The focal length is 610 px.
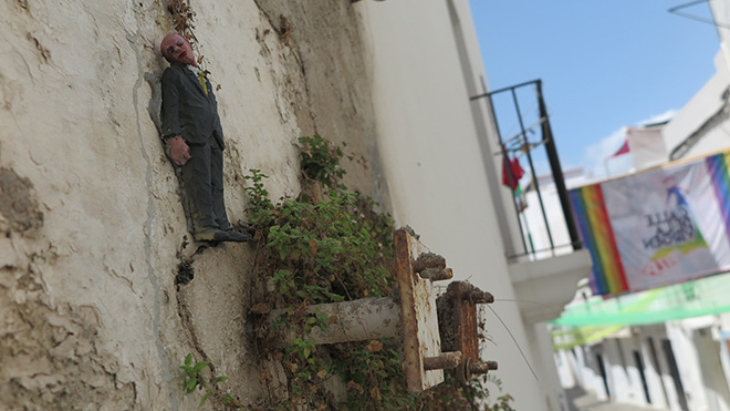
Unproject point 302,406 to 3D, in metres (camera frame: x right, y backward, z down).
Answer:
(-0.20, -1.90, 0.63)

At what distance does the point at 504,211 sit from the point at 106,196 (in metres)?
8.39

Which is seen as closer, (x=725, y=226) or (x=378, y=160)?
(x=378, y=160)

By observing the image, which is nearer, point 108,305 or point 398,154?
point 108,305

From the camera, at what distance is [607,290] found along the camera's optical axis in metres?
8.98

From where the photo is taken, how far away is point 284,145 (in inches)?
93.3

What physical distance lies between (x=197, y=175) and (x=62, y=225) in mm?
439

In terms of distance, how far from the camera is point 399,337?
167 cm

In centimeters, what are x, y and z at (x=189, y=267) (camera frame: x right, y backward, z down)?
(-46, -159, 16)

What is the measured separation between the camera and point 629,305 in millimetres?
15984

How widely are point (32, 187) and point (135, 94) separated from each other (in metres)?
0.44

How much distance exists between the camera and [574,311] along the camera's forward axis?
64.3ft

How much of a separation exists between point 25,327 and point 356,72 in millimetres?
2608

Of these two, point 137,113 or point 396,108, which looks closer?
point 137,113

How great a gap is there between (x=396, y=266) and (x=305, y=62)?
143cm

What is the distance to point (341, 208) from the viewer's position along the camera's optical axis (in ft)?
6.81

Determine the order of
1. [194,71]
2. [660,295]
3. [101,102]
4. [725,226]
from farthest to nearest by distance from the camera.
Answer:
[660,295] > [725,226] > [194,71] > [101,102]

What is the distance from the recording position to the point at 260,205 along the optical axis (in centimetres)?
197

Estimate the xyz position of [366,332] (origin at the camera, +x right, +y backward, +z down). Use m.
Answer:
(0.00, -1.72, 0.36)

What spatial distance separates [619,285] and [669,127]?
13.1m

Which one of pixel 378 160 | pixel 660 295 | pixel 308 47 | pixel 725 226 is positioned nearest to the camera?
pixel 308 47

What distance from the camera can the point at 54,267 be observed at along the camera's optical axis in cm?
120

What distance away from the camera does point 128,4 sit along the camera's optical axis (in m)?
1.60
